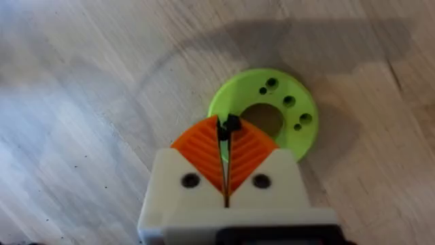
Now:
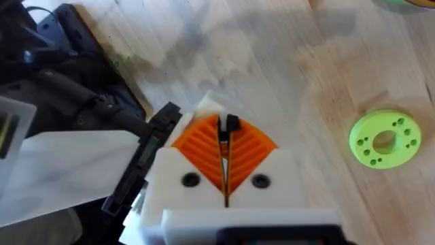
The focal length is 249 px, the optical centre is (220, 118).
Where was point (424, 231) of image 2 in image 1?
out of view
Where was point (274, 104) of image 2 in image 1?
[146, 96]
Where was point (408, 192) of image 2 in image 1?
[382, 231]
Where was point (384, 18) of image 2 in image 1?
out of view
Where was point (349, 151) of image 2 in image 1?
hidden
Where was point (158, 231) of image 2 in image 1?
on the gripper
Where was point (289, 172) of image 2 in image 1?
on the gripper
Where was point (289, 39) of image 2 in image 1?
out of view
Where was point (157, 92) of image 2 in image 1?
out of view
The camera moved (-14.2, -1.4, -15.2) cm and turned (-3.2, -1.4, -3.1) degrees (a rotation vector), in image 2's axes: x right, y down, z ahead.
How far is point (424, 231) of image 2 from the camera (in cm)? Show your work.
Same point in image 1: out of view, so can't triangulate
Depth ≈ 40.5 cm
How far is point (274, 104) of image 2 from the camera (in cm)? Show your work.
Same point in image 1: (146, 96)
Lens distortion: small
Corrected for the turn = (146, 96) rotated by (3.2, 1.4, 3.1) degrees = (154, 78)
Parallax in x = 154 - 274 = -120 px
Pixels from centre = 154 - 220 = -66 px
Depth = (focal length × move right - pixels from centre × move ahead) / parallax = (249 × (-14.2) - (-66) × (-15.2)) / (-120) = (-3535.8 - 1003.2) / (-120) = -4539 / (-120) = 37.8 cm
